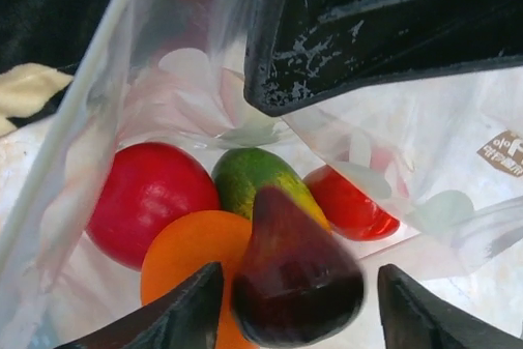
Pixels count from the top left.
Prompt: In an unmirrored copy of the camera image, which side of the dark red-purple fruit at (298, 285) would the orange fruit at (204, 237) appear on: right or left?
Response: left

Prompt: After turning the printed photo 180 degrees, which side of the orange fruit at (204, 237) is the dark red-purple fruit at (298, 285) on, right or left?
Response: left

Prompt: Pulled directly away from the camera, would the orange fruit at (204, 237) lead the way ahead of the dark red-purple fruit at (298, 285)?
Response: yes

